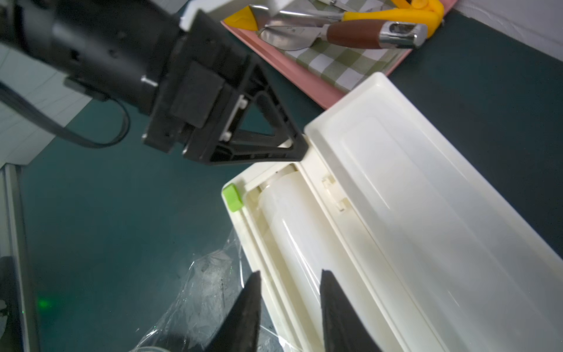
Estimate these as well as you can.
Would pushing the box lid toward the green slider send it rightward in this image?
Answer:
No.
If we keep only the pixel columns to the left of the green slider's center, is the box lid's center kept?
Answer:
No.
